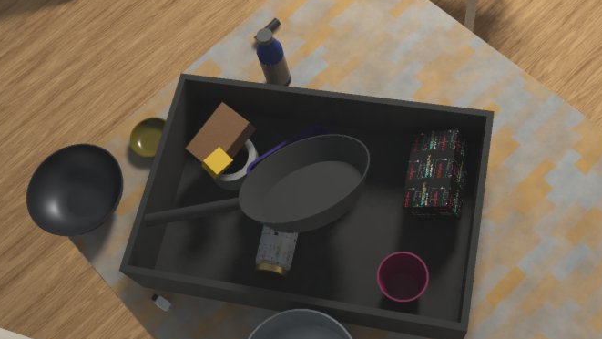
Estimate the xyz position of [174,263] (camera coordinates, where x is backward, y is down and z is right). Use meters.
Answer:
(-1.304, 0.180, -0.242)

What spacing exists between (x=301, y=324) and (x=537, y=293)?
1.400ft

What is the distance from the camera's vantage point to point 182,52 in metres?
2.442

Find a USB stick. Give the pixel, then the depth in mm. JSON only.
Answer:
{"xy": [161, 302], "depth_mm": 1270}

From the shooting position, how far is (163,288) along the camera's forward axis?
1265 millimetres

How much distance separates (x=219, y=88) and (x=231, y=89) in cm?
2.5

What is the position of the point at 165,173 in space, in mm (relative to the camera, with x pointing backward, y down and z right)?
(-1297, 8, -257)

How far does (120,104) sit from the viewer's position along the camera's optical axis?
2.390 metres

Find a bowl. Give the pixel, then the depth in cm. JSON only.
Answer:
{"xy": [147, 136], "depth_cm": 142.5}

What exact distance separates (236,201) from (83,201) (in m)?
0.385

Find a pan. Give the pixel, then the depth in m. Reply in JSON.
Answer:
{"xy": [293, 187], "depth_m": 1.227}

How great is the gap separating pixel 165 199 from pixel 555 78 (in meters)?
1.448

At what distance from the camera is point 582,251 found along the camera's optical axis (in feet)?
3.957

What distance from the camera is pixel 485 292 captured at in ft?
3.939

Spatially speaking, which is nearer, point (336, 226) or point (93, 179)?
point (336, 226)

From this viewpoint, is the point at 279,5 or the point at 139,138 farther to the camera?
the point at 279,5

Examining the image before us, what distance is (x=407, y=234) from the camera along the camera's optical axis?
4.140 ft

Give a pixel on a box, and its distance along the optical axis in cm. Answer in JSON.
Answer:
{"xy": [221, 134], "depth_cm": 129.3}

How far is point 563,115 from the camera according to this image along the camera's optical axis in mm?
1318

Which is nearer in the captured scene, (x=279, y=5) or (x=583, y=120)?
(x=583, y=120)

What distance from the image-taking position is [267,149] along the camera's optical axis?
4.510 ft
